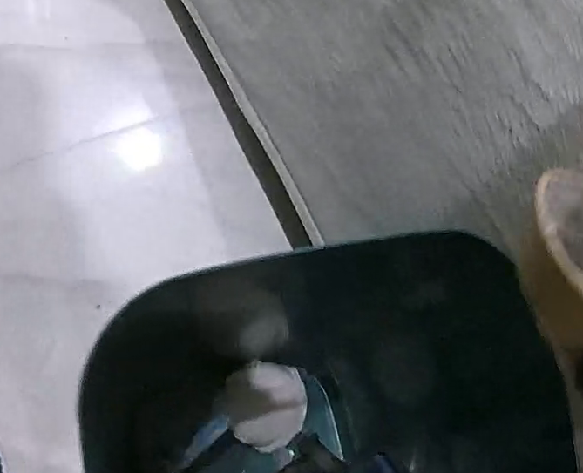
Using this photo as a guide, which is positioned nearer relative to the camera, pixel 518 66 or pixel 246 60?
pixel 518 66

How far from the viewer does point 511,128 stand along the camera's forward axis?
0.227 meters

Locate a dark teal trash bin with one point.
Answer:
(176,344)

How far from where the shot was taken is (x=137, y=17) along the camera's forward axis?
0.601 metres

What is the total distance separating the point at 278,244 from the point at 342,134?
202 mm

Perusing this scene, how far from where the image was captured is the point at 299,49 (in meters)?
0.359

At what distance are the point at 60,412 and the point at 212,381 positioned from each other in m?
0.139

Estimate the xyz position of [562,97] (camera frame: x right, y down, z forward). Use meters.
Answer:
(0.116, -0.061, 0.201)

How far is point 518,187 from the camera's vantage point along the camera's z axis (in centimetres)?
23.2

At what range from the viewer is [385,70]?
28.7cm

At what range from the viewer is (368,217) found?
1.161 ft

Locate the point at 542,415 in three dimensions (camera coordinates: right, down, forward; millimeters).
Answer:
(136, 87, 249)

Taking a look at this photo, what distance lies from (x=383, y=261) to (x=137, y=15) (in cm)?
50.7

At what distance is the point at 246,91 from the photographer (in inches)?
18.13

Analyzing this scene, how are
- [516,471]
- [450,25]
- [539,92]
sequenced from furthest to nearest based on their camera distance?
[516,471]
[450,25]
[539,92]

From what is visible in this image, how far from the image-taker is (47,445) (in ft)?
1.331

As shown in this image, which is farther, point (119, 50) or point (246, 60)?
point (119, 50)

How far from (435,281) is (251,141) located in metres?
0.335
